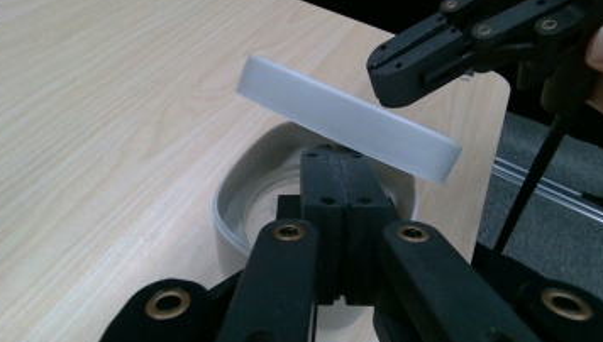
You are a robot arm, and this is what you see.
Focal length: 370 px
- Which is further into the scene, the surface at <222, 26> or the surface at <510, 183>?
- The surface at <510, 183>.
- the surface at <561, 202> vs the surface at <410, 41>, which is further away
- The surface at <561, 202>.
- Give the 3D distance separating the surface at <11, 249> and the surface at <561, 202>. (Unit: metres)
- 1.398 m.
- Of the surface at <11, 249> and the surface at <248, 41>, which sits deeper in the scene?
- The surface at <248, 41>.
